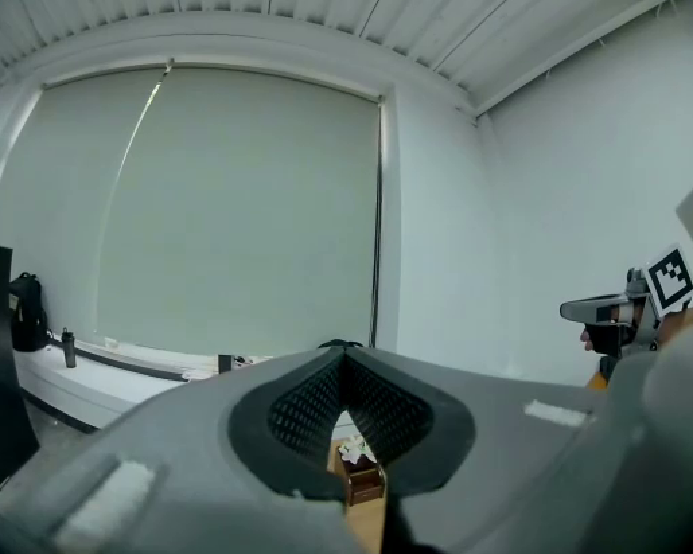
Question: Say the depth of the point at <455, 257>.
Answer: 49.8 in

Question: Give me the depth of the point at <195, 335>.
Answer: 37.1 in

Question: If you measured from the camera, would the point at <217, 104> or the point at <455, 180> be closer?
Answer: The point at <217, 104>

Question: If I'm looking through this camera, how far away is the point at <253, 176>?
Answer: 40.3 in

